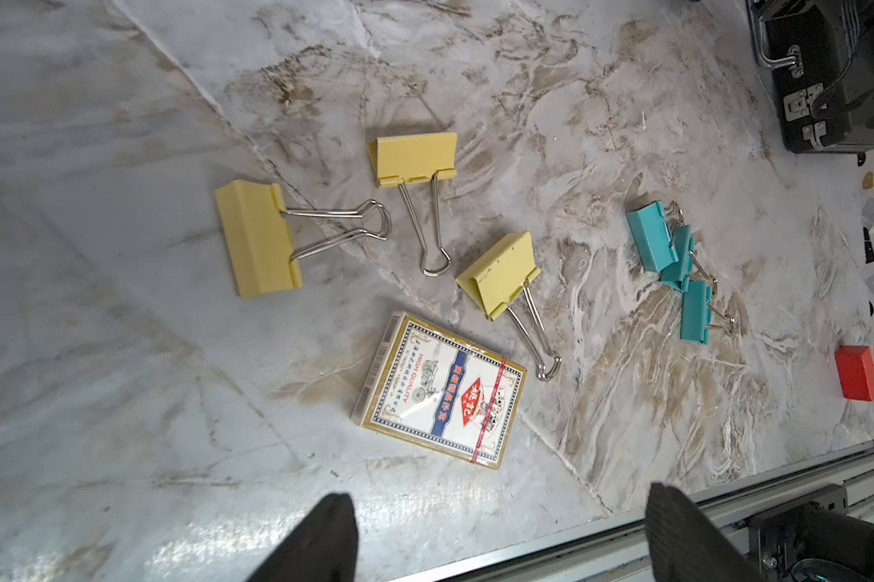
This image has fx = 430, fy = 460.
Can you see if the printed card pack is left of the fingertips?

yes

